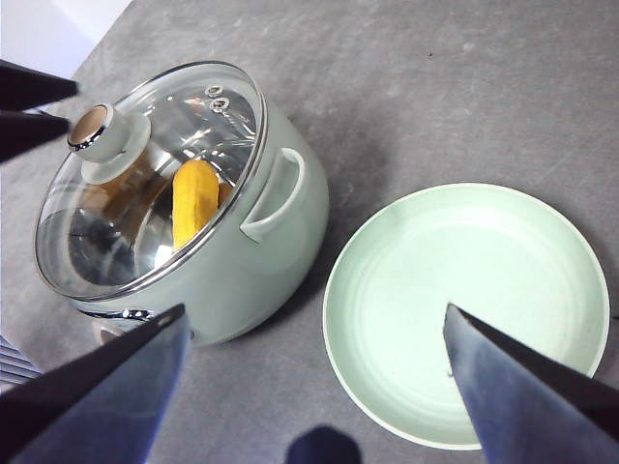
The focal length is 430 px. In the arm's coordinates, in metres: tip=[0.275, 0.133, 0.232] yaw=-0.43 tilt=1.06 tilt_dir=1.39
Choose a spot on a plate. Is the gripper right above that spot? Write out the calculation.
Plate: pixel (480, 246)
Where the gripper would land: (433, 441)
Error right in the picture ≈ 0.057 m
Error up in the picture ≈ 0.140 m
Picture right, in the arm's axes = (cos(yaw), sin(yaw)) = (cos(-0.43), sin(-0.43)) = (0.909, -0.417)
Picture up, in the arm's axes = (-sin(yaw), cos(yaw)) = (0.417, 0.909)
Move = error right · picture right + error up · picture up = 0.057 · (0.909, -0.417) + 0.140 · (0.417, 0.909) = (0.110, 0.103) m
Target = tip + move = (0.275, 0.133) + (0.110, 0.103) = (0.385, 0.236) m
Length of the move = √(0.110² + 0.103²) = 0.151 m
Lined up (within 0.02 m)? 0.151 ≥ 0.02, so no
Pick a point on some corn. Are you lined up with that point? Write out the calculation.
Corn: pixel (194, 184)
Where the gripper would land: (433, 441)
Error right in the picture ≈ -0.184 m
Error up in the picture ≈ 0.228 m
Picture right, in the arm's axes = (cos(yaw), sin(yaw)) = (cos(-0.43), sin(-0.43)) = (0.909, -0.417)
Picture up, in the arm's axes = (-sin(yaw), cos(yaw)) = (0.417, 0.909)
Move = error right · picture right + error up · picture up = -0.184 · (0.909, -0.417) + 0.228 · (0.417, 0.909) = (-0.072, 0.284) m
Target = tip + move = (0.275, 0.133) + (-0.072, 0.284) = (0.203, 0.417) m
Length of the move = √((-0.072)² + 0.284²) = 0.293 m
Lined up (within 0.02 m)? 0.293 ≥ 0.02, so no
